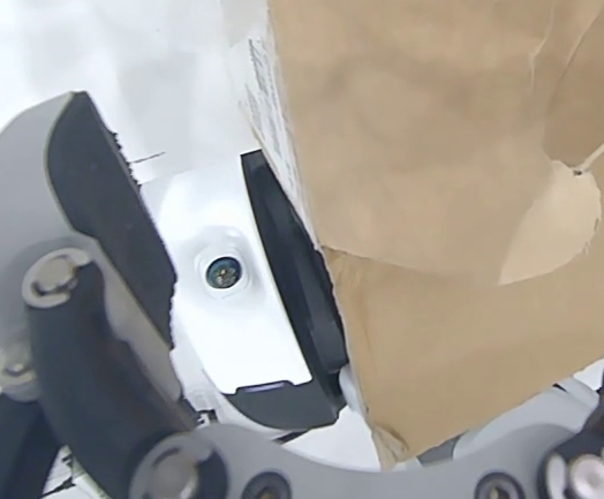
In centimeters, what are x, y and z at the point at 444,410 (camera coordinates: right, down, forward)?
(7.2, 8.1, 29.6)

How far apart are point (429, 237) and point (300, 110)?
62 millimetres

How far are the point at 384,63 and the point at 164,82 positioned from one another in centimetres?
24.2

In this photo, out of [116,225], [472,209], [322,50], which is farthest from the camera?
[472,209]

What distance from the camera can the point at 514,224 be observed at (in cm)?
17.6

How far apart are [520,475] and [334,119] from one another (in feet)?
0.356

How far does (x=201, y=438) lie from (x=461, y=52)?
4.34 inches

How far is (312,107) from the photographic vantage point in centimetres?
15.0

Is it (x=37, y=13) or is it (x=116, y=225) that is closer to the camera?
(x=116, y=225)

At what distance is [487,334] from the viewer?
28.3 centimetres

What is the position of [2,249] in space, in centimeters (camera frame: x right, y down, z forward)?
(-4.7, 0.0, 9.5)

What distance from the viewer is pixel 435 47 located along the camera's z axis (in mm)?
135

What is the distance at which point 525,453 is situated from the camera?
0.065 meters

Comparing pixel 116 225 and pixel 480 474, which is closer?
pixel 480 474

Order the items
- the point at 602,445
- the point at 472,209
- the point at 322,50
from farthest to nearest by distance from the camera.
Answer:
the point at 472,209, the point at 322,50, the point at 602,445

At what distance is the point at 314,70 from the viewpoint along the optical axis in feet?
0.467

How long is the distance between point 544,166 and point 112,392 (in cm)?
13.5

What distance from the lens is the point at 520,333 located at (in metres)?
0.289

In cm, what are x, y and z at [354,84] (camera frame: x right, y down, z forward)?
(1.4, -4.4, 14.5)

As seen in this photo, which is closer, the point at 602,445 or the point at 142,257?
the point at 602,445

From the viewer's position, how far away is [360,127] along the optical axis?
0.154 meters

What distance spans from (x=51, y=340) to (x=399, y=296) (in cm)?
19.9

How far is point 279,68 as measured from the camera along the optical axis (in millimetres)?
143
